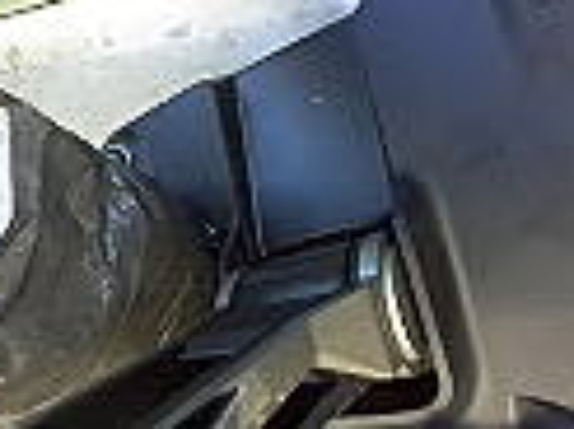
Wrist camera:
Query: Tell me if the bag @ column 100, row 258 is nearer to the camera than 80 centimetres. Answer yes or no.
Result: Yes.
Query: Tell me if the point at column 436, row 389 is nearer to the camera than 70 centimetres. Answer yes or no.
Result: Yes.
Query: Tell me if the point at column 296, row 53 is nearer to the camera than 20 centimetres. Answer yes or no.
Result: No.
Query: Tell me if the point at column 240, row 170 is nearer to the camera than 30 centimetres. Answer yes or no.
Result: No.
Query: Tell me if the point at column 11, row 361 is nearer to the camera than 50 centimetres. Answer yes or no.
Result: Yes.
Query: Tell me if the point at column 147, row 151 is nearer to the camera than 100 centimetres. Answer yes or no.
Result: Yes.
